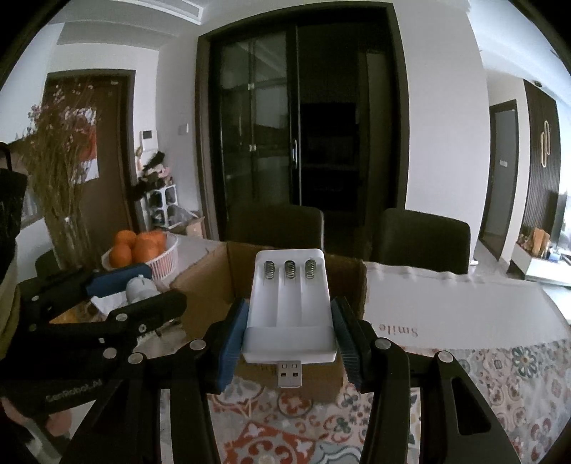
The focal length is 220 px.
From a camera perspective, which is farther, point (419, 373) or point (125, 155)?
point (125, 155)

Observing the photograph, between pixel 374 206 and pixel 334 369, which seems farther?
pixel 374 206

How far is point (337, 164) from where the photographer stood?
1.45 m

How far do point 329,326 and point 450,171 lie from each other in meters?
1.42

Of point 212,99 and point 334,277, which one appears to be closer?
point 334,277

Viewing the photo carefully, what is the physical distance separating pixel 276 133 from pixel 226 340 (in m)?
1.59

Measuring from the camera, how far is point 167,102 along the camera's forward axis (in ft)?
4.78

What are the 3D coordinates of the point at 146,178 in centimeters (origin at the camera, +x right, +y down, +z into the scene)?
(-125.7, -58.9, 157.9)

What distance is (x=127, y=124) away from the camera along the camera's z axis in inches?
51.68

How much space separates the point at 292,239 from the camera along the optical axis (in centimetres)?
70.9

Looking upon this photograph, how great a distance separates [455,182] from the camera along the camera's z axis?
103.3 centimetres

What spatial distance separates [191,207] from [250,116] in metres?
0.94

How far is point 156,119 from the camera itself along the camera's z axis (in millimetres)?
1567

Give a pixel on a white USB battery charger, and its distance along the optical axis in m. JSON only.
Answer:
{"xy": [291, 307], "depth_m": 0.119}

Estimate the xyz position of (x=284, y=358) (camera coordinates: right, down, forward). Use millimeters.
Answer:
(-2, 53, 95)

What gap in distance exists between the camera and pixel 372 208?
152.2 centimetres

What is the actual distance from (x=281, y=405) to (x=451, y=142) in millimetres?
1476

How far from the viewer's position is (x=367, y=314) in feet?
1.32
